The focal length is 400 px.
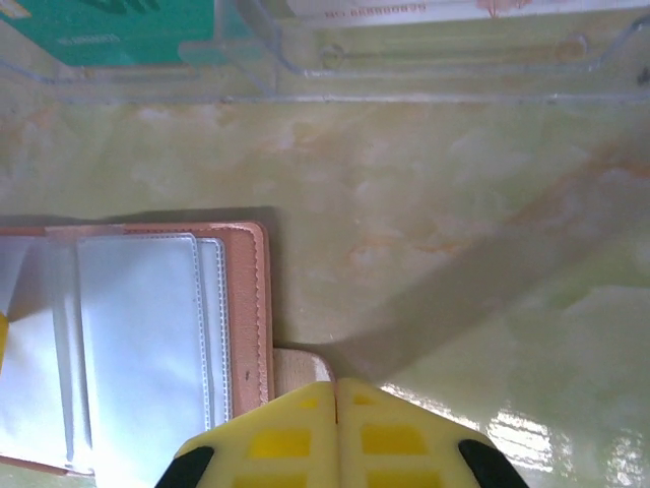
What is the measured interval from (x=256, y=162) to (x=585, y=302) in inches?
4.00

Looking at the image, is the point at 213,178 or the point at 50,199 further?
the point at 50,199

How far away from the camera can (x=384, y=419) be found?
7.1 centimetres

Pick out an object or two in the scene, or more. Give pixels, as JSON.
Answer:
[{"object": "clear tray", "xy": [406, 81]}]

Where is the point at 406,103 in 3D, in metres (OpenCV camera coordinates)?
(0.022, -0.040, 0.110)

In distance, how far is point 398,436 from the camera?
7.1 cm

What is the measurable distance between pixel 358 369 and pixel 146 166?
0.104 m

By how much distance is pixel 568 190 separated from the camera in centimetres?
9.8

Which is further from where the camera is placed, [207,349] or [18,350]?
[18,350]

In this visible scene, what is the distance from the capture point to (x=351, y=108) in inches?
4.56

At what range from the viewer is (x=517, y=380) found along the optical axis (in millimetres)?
106

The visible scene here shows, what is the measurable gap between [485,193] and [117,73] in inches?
5.38

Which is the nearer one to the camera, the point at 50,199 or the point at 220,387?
the point at 220,387

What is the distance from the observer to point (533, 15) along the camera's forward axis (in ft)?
0.317

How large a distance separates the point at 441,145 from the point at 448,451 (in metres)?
0.077

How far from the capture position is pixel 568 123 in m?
0.097

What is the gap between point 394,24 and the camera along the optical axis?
0.108 meters

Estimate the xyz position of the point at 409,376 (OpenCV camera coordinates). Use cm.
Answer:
(2.4, 3.9, 11.6)
